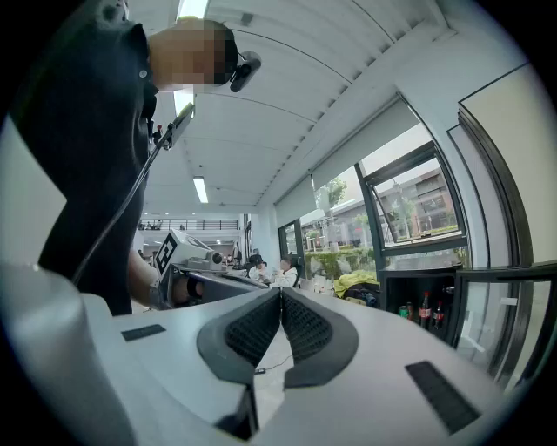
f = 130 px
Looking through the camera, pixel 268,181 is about 319 centimeters away.
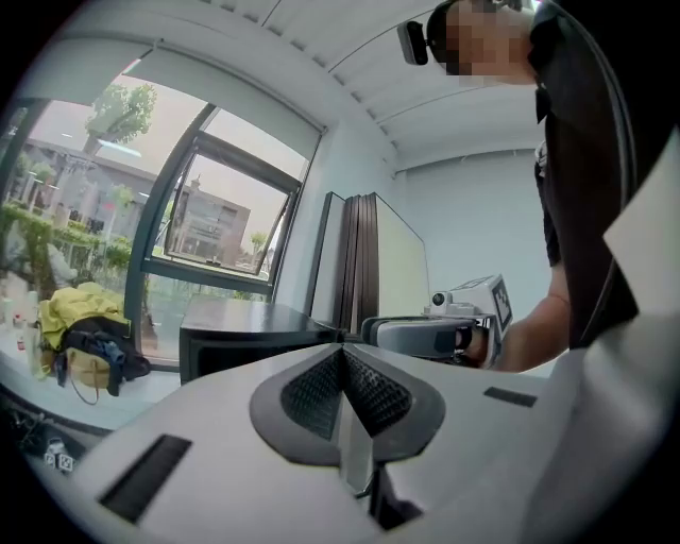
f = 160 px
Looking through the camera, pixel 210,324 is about 26 centimeters away.
